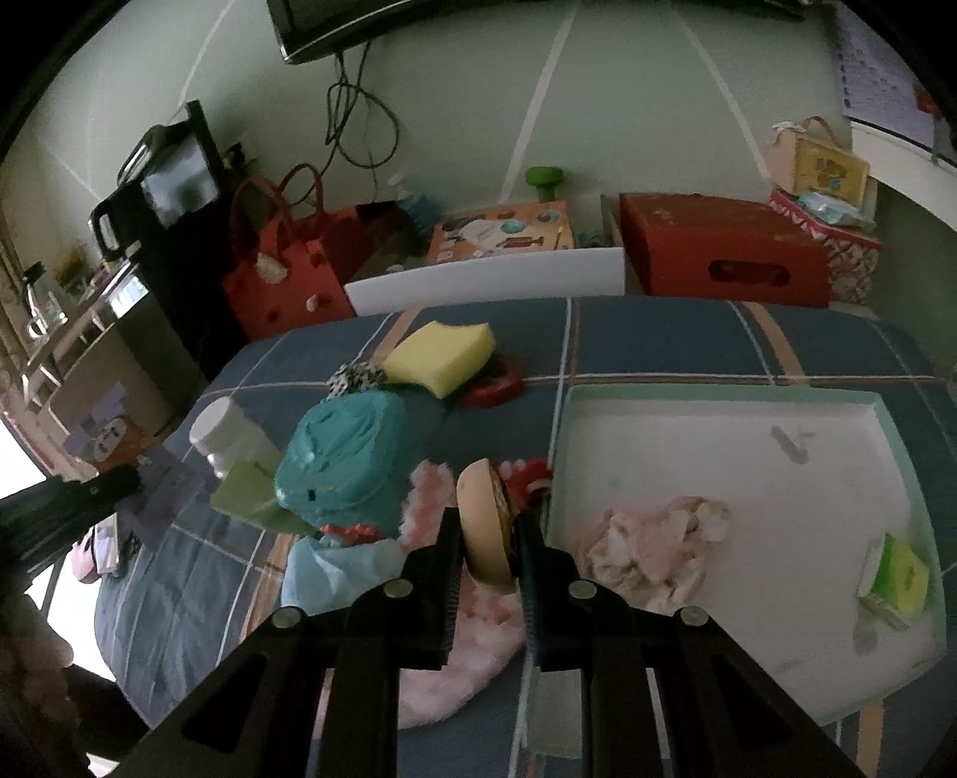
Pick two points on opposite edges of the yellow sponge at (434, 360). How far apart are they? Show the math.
Real span ≈ 8.9 cm
Edges: (405, 384), (484, 323)
Apparent span = √((484 − 405)² + (384 − 323)²) = 100 px
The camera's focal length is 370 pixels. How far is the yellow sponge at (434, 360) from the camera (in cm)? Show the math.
Depth = focal length × real span / apparent span = 370 × 8.9 / 100 = 32.9 cm
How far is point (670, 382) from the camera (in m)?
0.285
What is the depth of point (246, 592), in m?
0.231
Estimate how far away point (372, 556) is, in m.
0.183
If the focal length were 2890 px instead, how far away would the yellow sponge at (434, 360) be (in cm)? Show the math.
Depth = focal length × real span / apparent span = 2890 × 8.9 / 100 = 257.2 cm
